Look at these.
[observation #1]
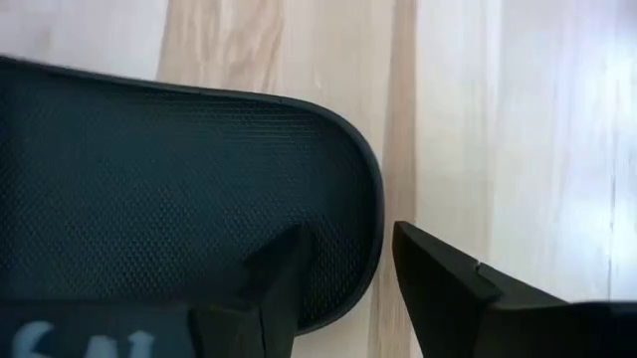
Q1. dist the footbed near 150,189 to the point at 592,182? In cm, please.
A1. approx. 14.0 cm

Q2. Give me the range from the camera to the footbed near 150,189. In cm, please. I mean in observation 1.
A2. approx. 9.7 cm

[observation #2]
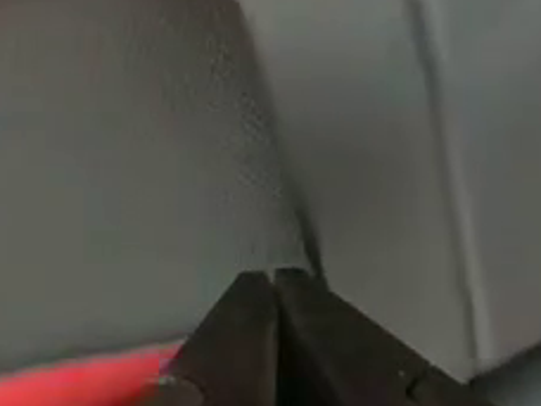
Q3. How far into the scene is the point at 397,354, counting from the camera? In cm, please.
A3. approx. 7.9 cm

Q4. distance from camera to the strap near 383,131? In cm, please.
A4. approx. 12.6 cm

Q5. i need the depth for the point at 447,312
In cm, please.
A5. approx. 14.2 cm

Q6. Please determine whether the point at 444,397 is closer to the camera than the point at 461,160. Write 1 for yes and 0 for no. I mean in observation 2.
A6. 1

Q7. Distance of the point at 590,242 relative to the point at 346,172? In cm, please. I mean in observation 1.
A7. approx. 8.2 cm

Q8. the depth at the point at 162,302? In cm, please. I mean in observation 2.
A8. approx. 16.2 cm

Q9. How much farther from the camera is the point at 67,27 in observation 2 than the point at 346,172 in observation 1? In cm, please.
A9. 3.8 cm

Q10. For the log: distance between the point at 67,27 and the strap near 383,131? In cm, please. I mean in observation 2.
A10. approx. 6.0 cm

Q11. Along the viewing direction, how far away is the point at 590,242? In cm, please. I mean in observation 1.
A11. approx. 10.2 cm

